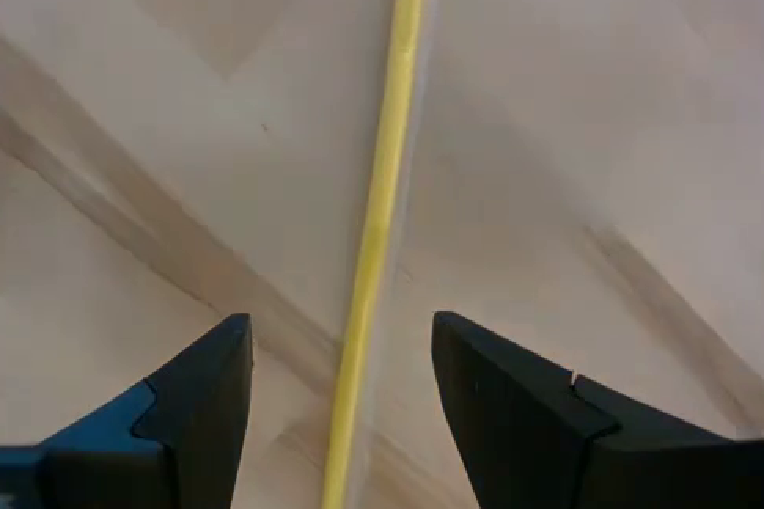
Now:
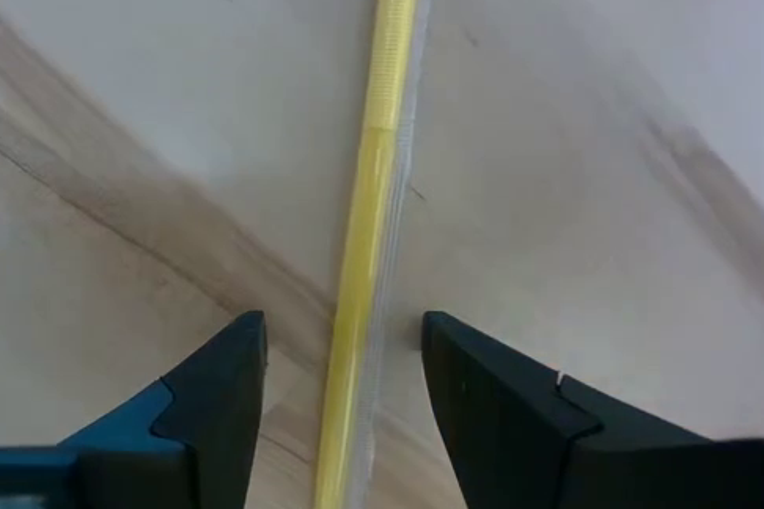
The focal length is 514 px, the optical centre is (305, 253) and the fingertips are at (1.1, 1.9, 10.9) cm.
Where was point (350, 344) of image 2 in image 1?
[354, 364]
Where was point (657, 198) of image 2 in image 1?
[590, 280]
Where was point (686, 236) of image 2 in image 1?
[614, 310]
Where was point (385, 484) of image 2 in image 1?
[382, 488]
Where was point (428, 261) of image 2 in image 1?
[413, 320]
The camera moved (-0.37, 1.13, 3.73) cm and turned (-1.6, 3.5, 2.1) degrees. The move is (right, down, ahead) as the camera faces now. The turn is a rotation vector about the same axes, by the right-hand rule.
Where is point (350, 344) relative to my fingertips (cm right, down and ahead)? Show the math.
In image 1: (354, 364)
Lens distortion: small
With the camera's turn undone = (354, 364) rotated by (1.6, -3.5, -2.1) degrees = (326, 347)
Shift in x = 326 - 350 = -24 px
Pixels from centre = 326 - 305 = 21 px
Depth = (focal length · move right - pixels from centre · move ahead) / shift = (514 · (-0.37) - 21 · 3.73) / (-24) = (-190.18 - 78.33) / (-24) = -268.51 / (-24) = 11.2 cm
Right of the camera = (x - centre x) · depth / focal length = (350 - 305) · 11.2 / 514 = 1.0 cm
Down from the camera = (y - centre y) · depth / focal length = (344 - 253) · 11.2 / 514 = 2.0 cm
Offset = (right, down, depth) - fingertips = (1.0, 2.0, 11.2) - (1.1, 1.9, 10.9) = (-0.1, 0.1, 0.3) cm
Between the fingers? yes
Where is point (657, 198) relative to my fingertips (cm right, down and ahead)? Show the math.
In image 1: (590, 280)
Lens distortion: small
With the camera's turn undone = (590, 280) rotated by (1.6, -3.5, -2.1) degrees = (551, 255)
Shift in x = 551 - 657 = -106 px
Pixels from centre = 551 - 305 = 246 px
Depth = (focal length · move right - pixels from centre · move ahead) / shift = (514 · (-0.37) - 246 · 3.73) / (-106) = (-190.18 - 917.58) / (-106) = -1107.76 / (-106) = 10.5 cm
Right of the camera = (x - centre x) · depth / focal length = (657 - 305) · 10.5 / 514 = 7.2 cm
Down from the camera = (y - centre y) · depth / focal length = (198 - 253) · 10.5 / 514 = -1.1 cm
Offset = (right, down, depth) - fingertips = (7.2, -1.1, 10.5) - (1.1, 1.9, 10.9) = (6.1, -3.0, -0.4) cm
Between the fingers? no
